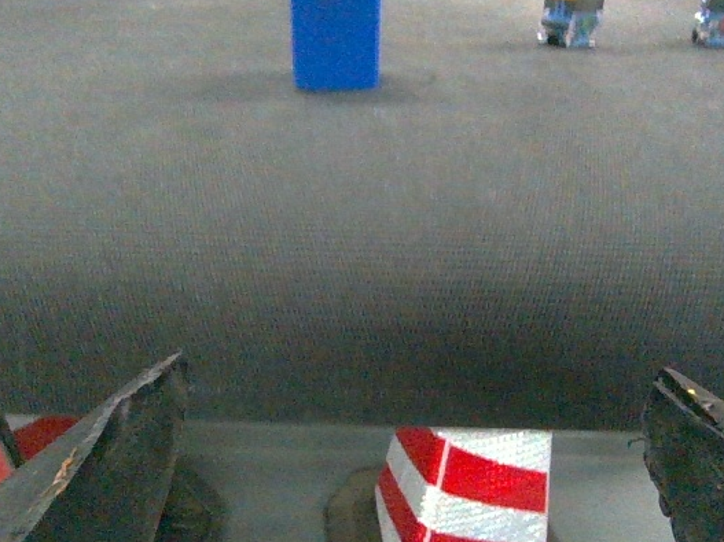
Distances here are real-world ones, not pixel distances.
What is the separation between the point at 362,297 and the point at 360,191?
4.7cm

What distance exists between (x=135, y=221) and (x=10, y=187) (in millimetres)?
56

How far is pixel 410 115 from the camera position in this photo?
27.2cm

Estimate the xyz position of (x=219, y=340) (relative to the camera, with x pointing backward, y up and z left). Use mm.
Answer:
(-177, -22, 45)

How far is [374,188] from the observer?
20.5cm

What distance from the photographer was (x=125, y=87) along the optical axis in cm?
30.8

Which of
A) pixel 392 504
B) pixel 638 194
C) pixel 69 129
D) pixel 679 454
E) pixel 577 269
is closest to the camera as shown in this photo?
pixel 679 454

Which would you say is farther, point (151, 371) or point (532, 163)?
point (532, 163)

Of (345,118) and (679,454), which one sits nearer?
(679,454)

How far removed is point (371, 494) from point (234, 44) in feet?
2.591

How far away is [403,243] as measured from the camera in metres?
0.177

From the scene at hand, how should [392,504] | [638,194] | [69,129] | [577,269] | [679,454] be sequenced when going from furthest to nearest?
1. [392,504]
2. [69,129]
3. [638,194]
4. [577,269]
5. [679,454]

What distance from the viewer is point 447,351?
0.177m

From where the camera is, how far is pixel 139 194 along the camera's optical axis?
19.9cm

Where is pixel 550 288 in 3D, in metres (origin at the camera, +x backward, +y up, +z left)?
(-0.170, -0.005, -0.058)

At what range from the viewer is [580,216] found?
0.191m

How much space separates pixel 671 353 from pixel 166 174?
0.612 feet

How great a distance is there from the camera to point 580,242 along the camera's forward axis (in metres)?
0.179

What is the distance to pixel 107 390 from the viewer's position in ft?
0.607

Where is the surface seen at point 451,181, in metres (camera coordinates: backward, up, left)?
(-0.210, 0.034, -0.034)

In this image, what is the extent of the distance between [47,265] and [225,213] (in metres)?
0.058

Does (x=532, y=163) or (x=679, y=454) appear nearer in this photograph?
(x=679, y=454)

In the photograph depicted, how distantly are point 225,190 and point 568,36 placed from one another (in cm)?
32.0
